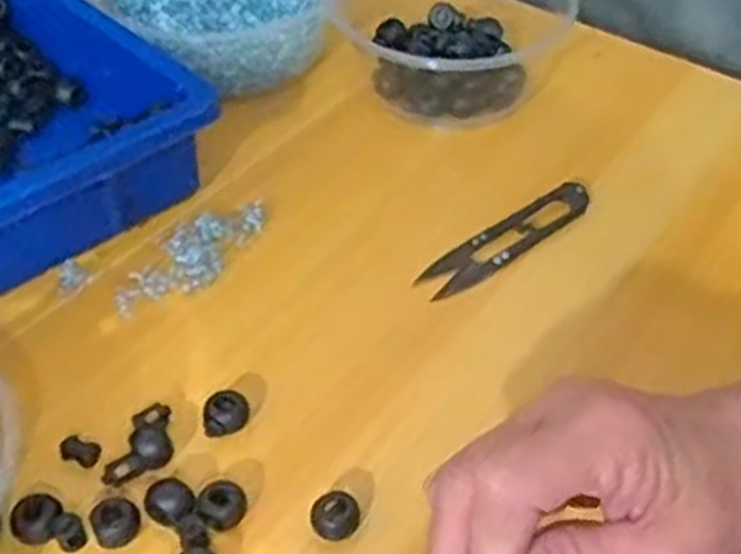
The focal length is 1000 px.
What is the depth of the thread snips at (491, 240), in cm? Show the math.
Opposite edges: (418, 286), (585, 184)
Actual size ≈ 9.4 cm
Size in the image = sqrt((585 - 418)^2 + (286 - 184)^2) = 196 px
Depth = focal length * actual size / size in the image = 1000 * 9.4 / 196 = 48.0 cm
